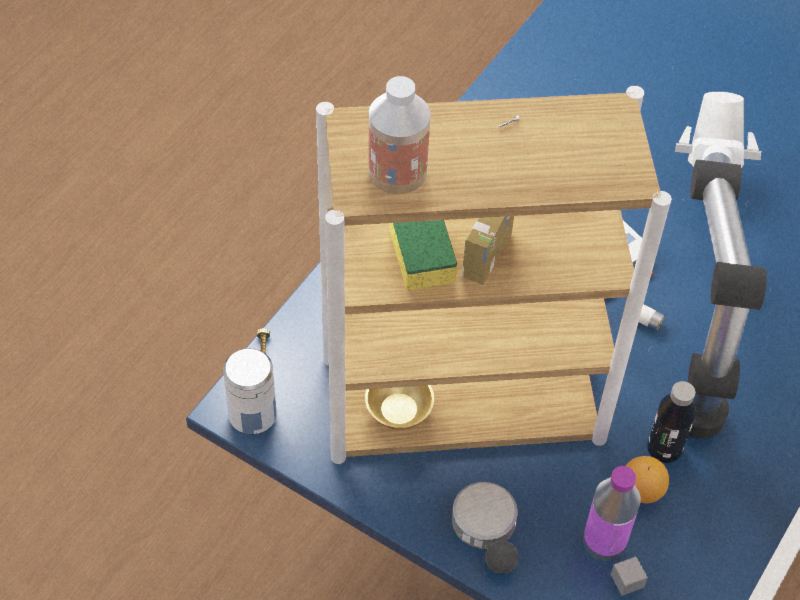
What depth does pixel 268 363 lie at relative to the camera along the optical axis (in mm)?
2001

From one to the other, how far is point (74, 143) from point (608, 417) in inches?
64.45

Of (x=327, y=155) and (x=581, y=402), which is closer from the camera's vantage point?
(x=327, y=155)

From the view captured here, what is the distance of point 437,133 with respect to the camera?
171.0 cm

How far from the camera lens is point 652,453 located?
6.785 feet

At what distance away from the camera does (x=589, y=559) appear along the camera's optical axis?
198.1 centimetres

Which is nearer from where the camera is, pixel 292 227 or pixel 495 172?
pixel 495 172

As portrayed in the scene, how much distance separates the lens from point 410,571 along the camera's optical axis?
8.787 feet

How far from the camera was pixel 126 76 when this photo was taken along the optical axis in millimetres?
3359

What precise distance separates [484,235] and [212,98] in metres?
1.70

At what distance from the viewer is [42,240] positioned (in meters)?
3.09

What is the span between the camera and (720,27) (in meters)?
2.56

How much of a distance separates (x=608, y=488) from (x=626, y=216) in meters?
0.58

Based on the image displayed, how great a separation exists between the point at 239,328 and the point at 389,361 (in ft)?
3.55

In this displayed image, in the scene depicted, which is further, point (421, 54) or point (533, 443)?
point (421, 54)

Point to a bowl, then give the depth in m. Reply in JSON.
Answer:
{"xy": [400, 405], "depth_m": 2.088}

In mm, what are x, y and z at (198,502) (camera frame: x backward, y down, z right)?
(-2747, 368, -366)

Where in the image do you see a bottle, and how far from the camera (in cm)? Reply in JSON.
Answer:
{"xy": [612, 515], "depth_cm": 188.2}

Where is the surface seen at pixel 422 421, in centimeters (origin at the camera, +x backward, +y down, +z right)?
(-204.9, 16.5, 3.0)
